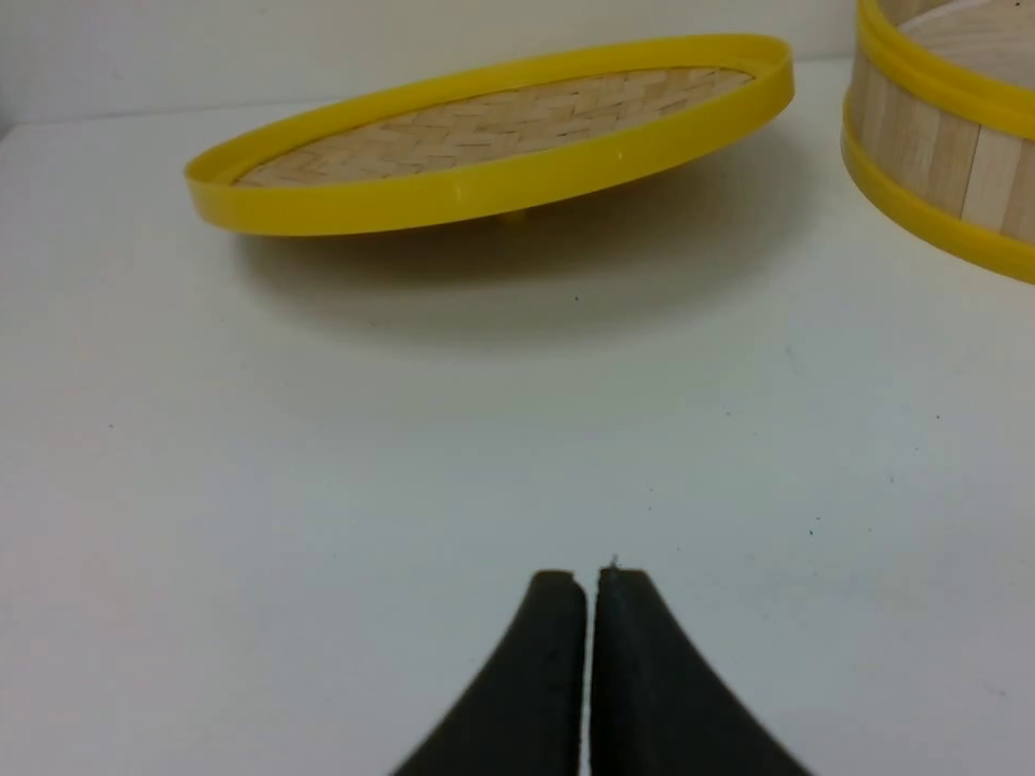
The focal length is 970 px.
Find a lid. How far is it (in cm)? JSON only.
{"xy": [491, 141], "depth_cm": 44.0}
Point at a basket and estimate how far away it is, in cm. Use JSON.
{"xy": [1029, 206], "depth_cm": 34.1}
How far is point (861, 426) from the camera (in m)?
0.298
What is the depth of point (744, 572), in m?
0.257
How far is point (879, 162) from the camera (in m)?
0.396
